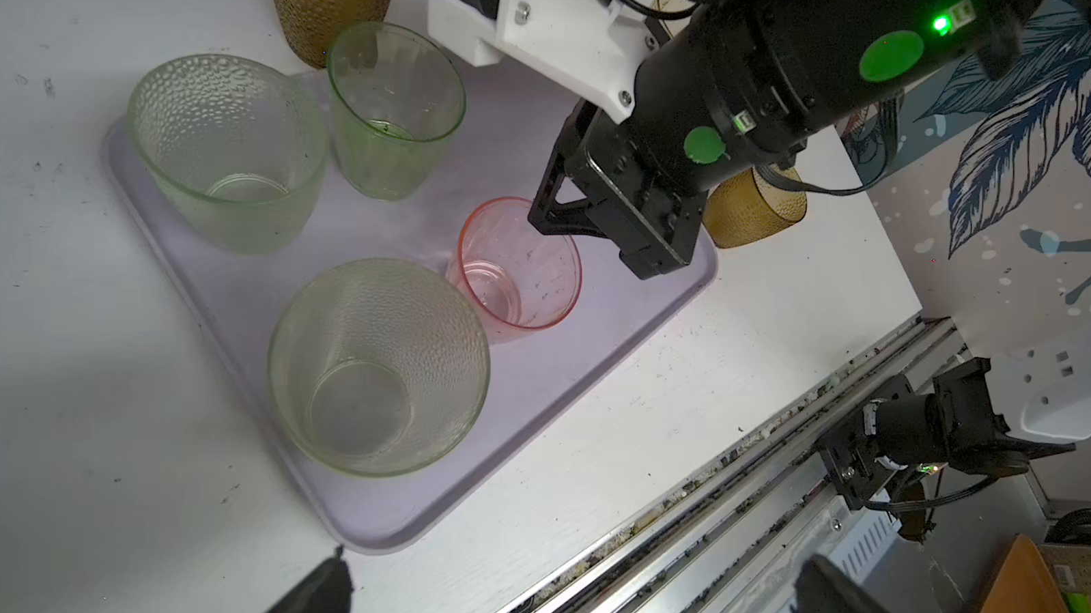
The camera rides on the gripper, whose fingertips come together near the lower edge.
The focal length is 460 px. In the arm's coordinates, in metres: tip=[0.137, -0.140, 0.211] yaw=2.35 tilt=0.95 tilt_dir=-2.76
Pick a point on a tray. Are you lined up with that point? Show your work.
Tray: pixel (377, 514)
Spot straight below the gripper: (399, 540)
Offset right in the image ~ -0.011 m
Offset up in the image ~ 0.013 m
Image right, in the arm's axes = (cos(yaw), sin(yaw)) = (cos(2.35), sin(2.35)) = (-0.703, 0.711)
Image up, in the arm's axes = (-sin(yaw), cos(yaw)) = (-0.711, -0.703)
Move = offset right * image right + offset up * image up = -0.011 * (-0.703, 0.711) + 0.013 * (-0.711, -0.703) = (-0.002, -0.017) m
Target = tip + move = (0.137, -0.140) + (-0.002, -0.017) = (0.135, -0.157) m
Length of the move = sqrt((-0.002)**2 + (-0.017)**2) = 0.017 m
Lined up (within 0.02 m)? 0.017 < 0.02, so yes
